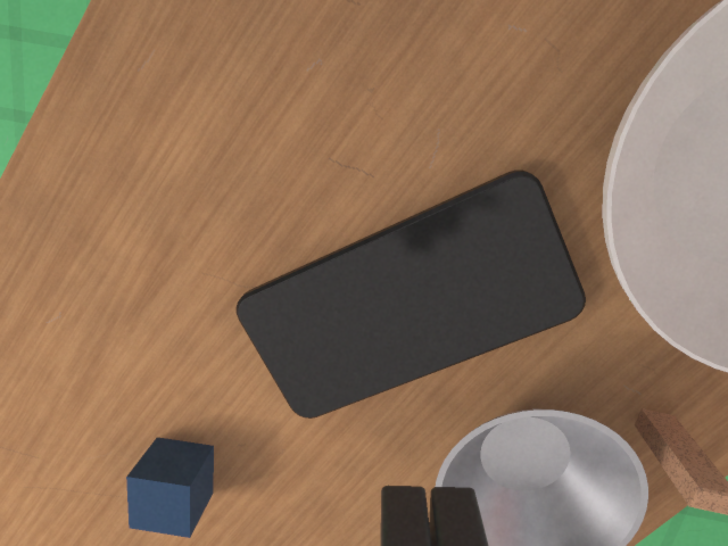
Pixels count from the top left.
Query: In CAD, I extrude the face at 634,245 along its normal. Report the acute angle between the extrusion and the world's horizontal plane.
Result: 45°.
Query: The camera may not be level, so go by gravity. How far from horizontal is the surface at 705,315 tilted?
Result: 48°.
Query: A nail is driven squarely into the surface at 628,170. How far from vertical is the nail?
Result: 44°.
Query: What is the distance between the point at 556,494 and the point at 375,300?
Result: 130 mm.
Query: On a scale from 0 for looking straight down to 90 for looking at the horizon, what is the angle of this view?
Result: 19°.
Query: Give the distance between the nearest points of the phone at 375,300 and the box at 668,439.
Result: 59 mm.
